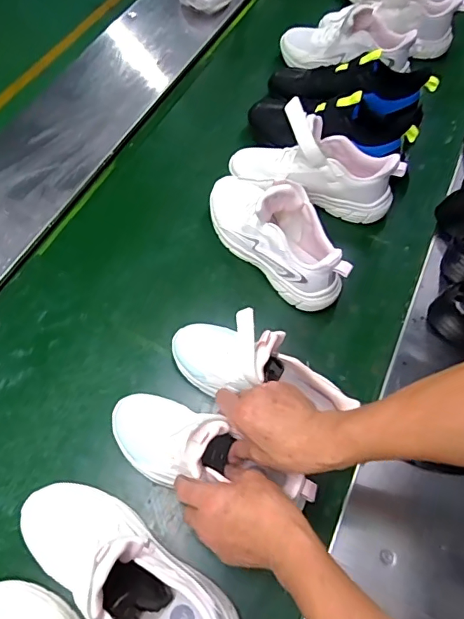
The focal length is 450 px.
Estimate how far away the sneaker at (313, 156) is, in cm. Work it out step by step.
Edges: (238, 151), (385, 216)
Actual span across the line of sight: about 26.5 cm
Apparent span = sqrt((385 - 238)^2 + (216 - 151)^2) = 161 px
Depth = focal length * actual span / apparent span = 450 * 26.5 / 161 = 74.1 cm
